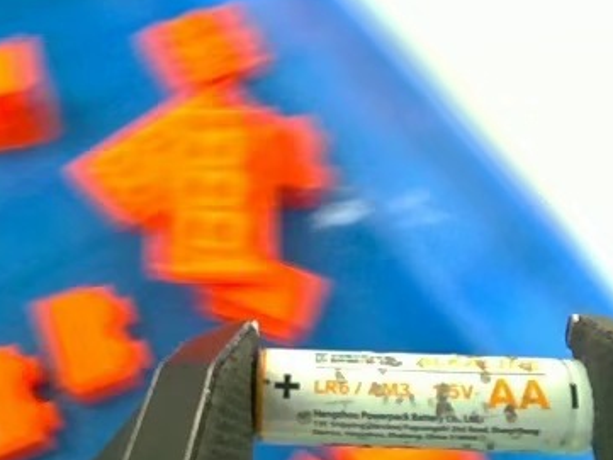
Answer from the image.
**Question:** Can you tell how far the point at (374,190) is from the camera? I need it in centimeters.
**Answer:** 23.6 centimeters

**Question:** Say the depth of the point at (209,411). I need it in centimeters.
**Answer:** 7.2 centimeters

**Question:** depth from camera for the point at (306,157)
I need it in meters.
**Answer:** 0.235 meters

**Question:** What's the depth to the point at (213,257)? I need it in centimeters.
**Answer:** 20.4 centimeters

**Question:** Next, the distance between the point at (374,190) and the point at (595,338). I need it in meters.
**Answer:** 0.149 meters

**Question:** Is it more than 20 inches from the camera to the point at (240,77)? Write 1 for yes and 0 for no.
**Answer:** 0

